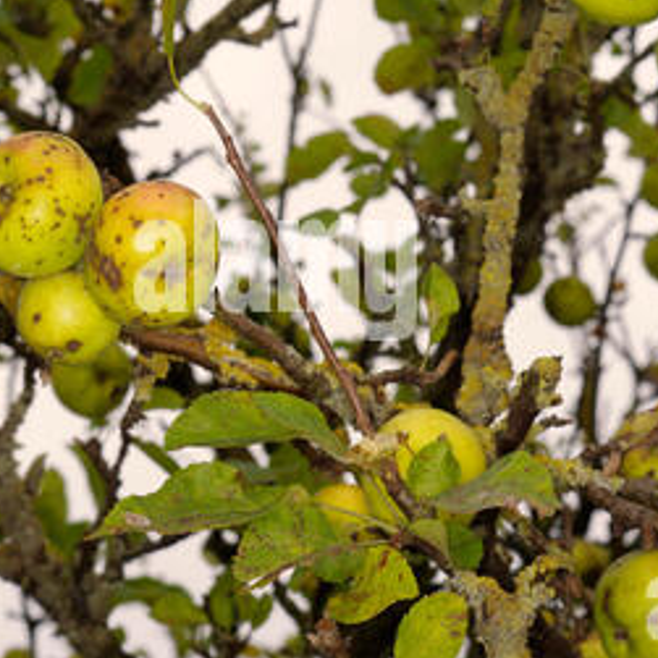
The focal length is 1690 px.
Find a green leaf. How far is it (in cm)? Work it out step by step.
Pixel: (192, 504)
Edge pixels: (90, 536), (281, 486)
Apparent size = √((281 − 90)² + (536 − 486)²) = 197 px
Actual size ≈ 6.4 cm
Depth = focal length × actual size ÷ apparent size = 1690 × 6.4 ÷ 197 = 54.9 cm
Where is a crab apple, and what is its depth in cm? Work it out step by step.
Pixel: (32, 203)
Edge pixels: (3, 268), (64, 135)
Apparent size = √((64 − 3)² + (268 − 135)²) = 146 px
Actual size ≈ 5.1 cm
Depth = focal length × actual size ÷ apparent size = 1690 × 5.1 ÷ 146 = 59.0 cm
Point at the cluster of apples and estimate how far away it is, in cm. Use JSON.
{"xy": [3, 226], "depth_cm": 58.4}
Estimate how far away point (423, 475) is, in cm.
54.4
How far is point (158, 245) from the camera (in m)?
0.572
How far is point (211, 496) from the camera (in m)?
0.548
